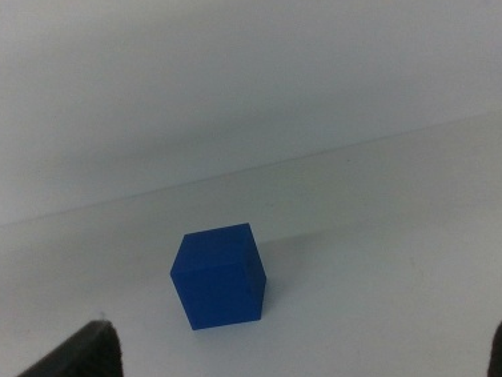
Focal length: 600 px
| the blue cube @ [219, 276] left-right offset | 4.4 cm left |
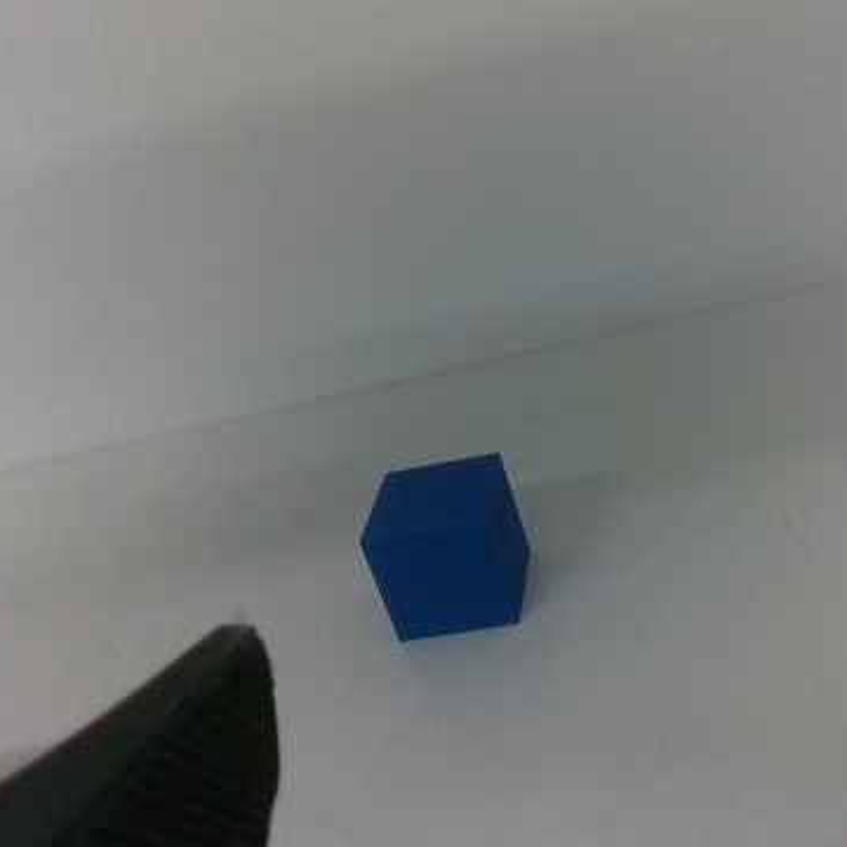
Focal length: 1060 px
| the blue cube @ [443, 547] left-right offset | 4.5 cm left |
